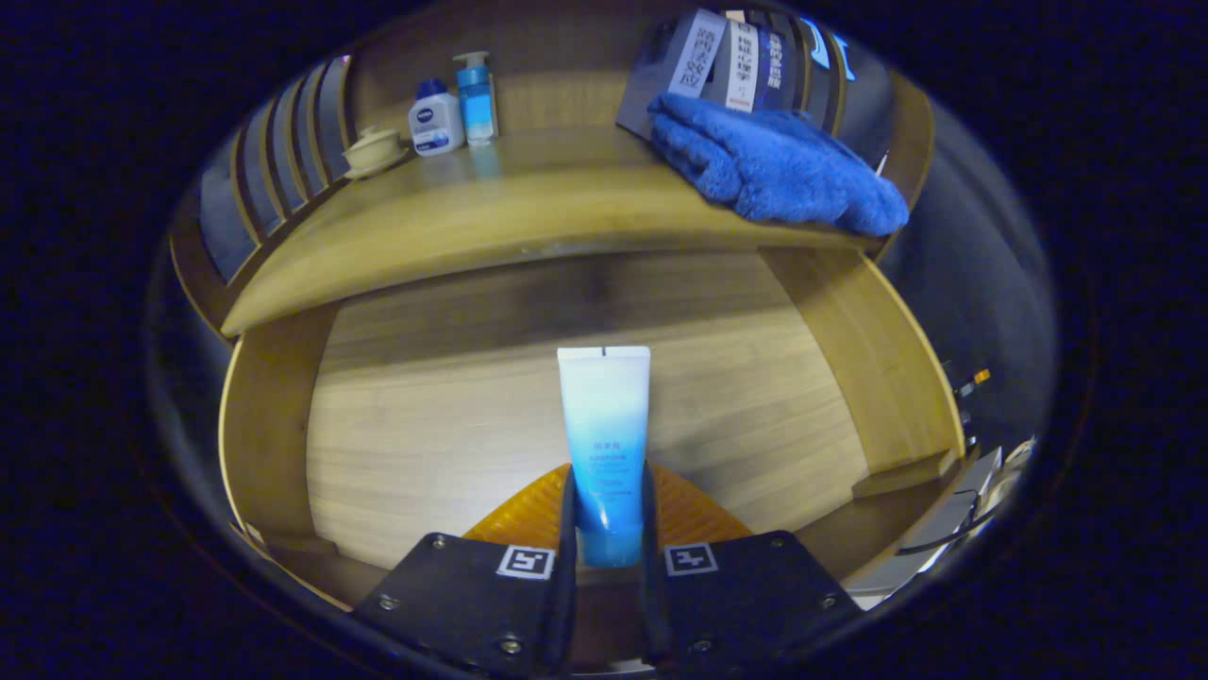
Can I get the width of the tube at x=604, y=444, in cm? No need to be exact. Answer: about 3 centimetres
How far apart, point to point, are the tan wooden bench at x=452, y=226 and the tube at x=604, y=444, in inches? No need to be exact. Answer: about 6 inches
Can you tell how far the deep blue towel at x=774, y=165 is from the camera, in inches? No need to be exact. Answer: about 4 inches
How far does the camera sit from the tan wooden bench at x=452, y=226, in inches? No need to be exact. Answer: about 5 inches
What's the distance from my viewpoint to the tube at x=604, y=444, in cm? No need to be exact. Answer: about 12 centimetres
